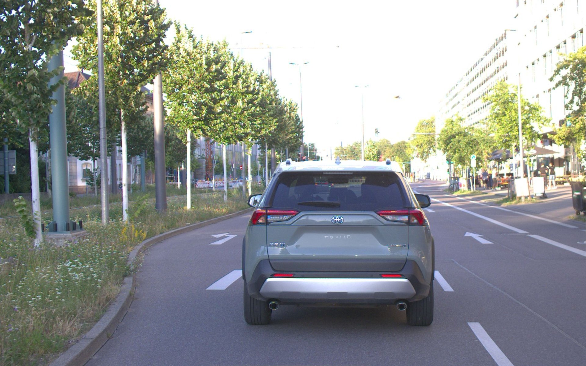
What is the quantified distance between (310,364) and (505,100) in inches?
1855

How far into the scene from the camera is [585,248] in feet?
72.4

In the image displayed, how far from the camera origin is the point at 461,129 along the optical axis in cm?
7930

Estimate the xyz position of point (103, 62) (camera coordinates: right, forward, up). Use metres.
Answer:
(-5.06, 28.17, 3.13)

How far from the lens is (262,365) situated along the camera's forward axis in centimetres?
854

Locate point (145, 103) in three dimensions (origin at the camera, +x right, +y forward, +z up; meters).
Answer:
(-3.83, 27.45, 1.97)

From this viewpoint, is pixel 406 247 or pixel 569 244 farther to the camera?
pixel 569 244

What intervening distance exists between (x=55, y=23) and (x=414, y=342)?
9.83 m

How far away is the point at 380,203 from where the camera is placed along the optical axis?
9.61m

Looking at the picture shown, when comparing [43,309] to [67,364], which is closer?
[67,364]

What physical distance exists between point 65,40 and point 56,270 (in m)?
6.44

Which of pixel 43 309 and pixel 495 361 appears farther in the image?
pixel 43 309

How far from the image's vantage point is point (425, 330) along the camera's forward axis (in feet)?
30.6

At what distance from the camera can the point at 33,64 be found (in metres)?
17.2

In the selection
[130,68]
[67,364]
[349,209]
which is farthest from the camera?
[130,68]

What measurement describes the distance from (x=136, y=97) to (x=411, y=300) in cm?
1981

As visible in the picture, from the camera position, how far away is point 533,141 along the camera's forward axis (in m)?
54.5

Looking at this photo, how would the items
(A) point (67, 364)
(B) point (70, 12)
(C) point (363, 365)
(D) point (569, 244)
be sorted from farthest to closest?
1. (D) point (569, 244)
2. (B) point (70, 12)
3. (C) point (363, 365)
4. (A) point (67, 364)

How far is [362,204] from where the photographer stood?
10.5 metres

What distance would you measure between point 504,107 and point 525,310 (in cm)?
4290

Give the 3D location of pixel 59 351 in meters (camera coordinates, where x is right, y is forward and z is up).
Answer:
(-1.83, 8.28, -1.36)

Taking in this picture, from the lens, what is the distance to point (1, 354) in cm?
800

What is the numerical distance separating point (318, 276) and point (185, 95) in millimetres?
28606
